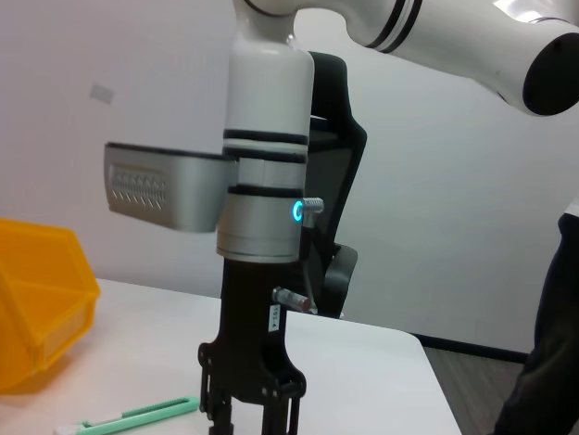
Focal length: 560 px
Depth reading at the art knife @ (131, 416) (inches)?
17.7 inches, roughly.
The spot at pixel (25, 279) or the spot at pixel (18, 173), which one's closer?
Closer: the spot at pixel (25, 279)
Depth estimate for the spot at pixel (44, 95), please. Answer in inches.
The depth is 30.2 inches.
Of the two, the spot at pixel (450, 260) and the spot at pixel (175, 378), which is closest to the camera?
The spot at pixel (175, 378) is closest.
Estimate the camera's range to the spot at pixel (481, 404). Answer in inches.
About 93.1 inches.
